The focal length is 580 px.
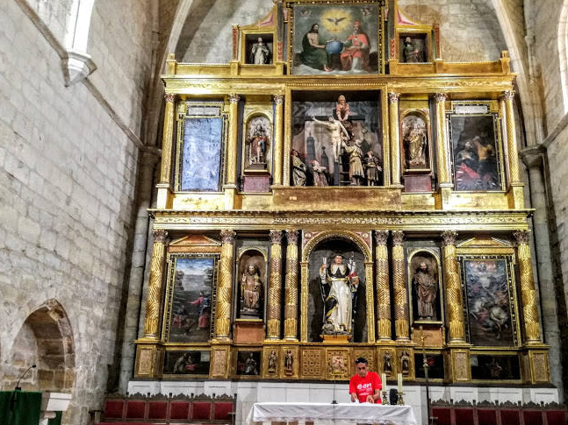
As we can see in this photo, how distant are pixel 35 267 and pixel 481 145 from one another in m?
10.00

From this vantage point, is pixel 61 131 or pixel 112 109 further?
pixel 112 109

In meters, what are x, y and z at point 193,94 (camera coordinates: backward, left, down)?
(-14.18, 2.19, -2.87)

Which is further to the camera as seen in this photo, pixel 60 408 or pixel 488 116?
pixel 488 116

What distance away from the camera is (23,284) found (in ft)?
29.7

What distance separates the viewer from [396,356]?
11805mm

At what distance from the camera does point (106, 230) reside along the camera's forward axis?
1249 centimetres

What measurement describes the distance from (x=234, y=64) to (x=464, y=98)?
568 cm

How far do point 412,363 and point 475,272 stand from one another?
2.56 metres

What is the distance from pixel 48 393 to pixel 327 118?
10564 mm

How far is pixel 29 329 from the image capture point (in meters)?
10.3

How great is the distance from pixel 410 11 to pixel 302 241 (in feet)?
25.5

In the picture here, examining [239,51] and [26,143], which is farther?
[239,51]

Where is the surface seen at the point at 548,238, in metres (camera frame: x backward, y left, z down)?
(-13.27, -6.16, 0.61)

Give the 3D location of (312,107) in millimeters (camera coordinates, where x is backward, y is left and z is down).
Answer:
(-14746, -718, -2676)

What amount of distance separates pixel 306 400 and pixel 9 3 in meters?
8.73

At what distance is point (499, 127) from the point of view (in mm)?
13647

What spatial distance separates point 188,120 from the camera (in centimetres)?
1430

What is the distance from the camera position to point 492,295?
12.5 metres

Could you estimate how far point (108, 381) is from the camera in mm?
12467

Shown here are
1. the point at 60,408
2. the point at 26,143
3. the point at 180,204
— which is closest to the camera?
the point at 60,408

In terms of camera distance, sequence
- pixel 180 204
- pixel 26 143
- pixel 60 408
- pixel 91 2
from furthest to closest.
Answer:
pixel 180 204, pixel 91 2, pixel 26 143, pixel 60 408

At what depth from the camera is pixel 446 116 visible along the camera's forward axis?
45.6 feet
